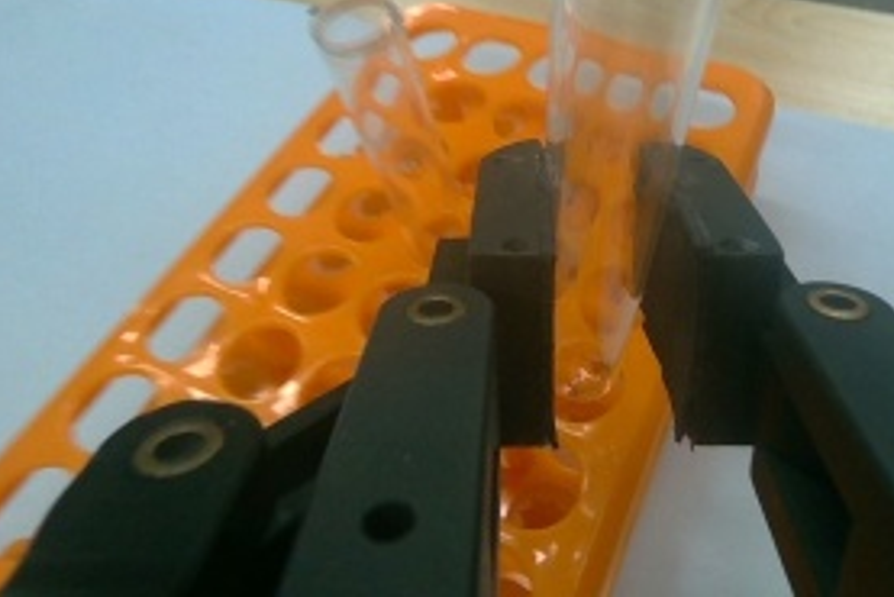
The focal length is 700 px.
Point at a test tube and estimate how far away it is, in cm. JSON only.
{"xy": [356, 24], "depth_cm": 12.0}
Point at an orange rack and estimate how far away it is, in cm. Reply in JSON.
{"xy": [243, 330], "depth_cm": 16.0}
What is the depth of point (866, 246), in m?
0.22
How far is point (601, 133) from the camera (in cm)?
7.4
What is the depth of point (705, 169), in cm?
9.6
